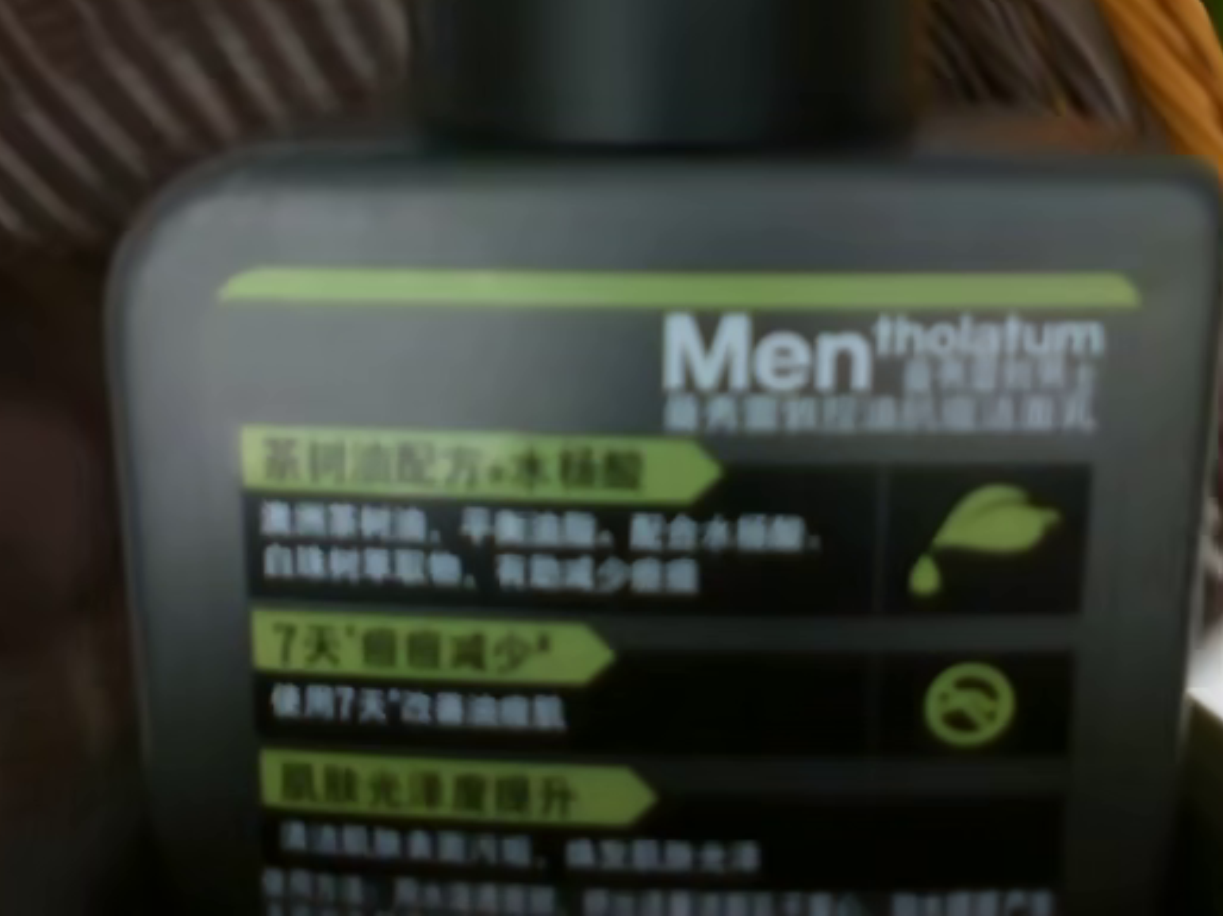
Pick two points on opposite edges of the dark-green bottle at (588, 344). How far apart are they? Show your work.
Real size ~ 5.5 cm
Edges: (115, 344), (1214, 344)
Size in the image = 1214 - 115 = 1099 px
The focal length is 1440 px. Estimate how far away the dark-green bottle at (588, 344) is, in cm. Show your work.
Distance from the camera = focal length * real size / size in the image = 1440 * 5.5 / 1099 = 7.2 cm
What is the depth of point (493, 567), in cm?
7.5
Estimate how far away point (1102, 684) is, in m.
0.076
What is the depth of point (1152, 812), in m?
0.078
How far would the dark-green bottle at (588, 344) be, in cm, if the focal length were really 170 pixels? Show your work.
Distance from the camera = focal length * real size / size in the image = 170 * 5.5 / 1099 = 0.9 cm
